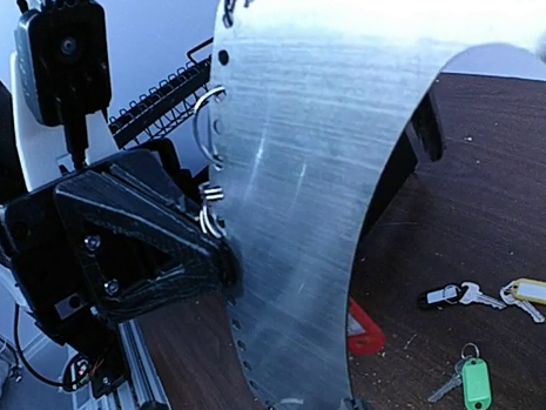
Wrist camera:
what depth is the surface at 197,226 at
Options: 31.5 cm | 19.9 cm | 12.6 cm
12.6 cm
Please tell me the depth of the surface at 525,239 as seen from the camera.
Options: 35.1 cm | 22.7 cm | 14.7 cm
35.1 cm
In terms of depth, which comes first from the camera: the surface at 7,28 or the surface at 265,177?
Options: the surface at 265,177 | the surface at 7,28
the surface at 265,177
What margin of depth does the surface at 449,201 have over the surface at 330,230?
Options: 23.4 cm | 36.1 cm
36.1 cm
